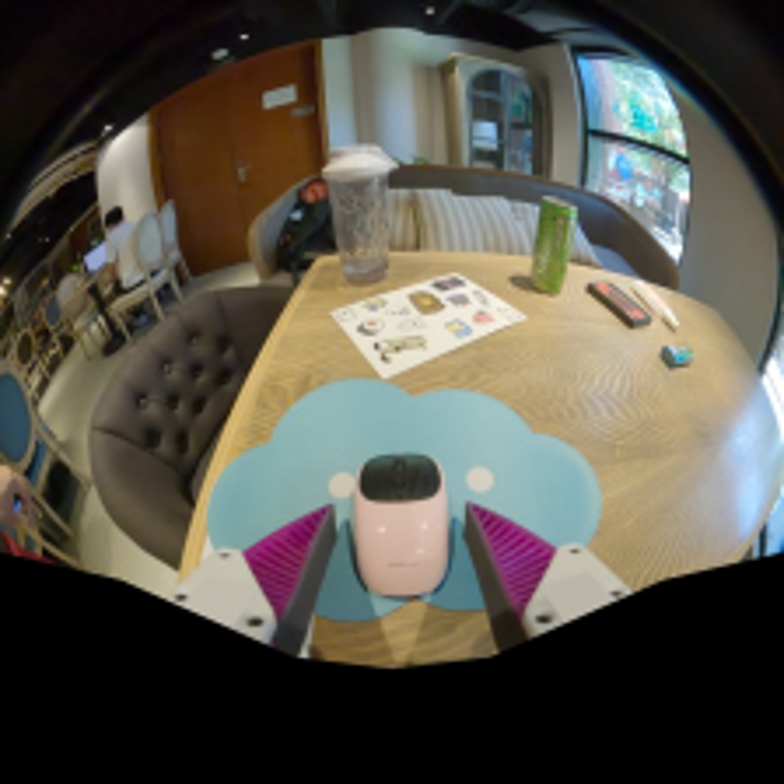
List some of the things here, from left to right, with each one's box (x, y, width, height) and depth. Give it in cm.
1. brown tufted armchair: [91, 287, 199, 280], 45.9 cm
2. white chair: [158, 200, 34, 84], 196.1 cm
3. blue cloud-shaped placemat: [206, 378, 396, 242], 23.4 cm
4. clear plastic pitcher: [322, 144, 74, 140], 32.4 cm
5. white sticker sheet: [332, 273, 193, 105], 35.9 cm
6. striped cushion: [388, 189, 32, 63], 110.1 cm
7. striped cushion: [413, 189, 112, 67], 103.6 cm
8. striped cushion: [511, 203, 91, 67], 109.6 cm
9. green can: [532, 196, 46, 98], 33.0 cm

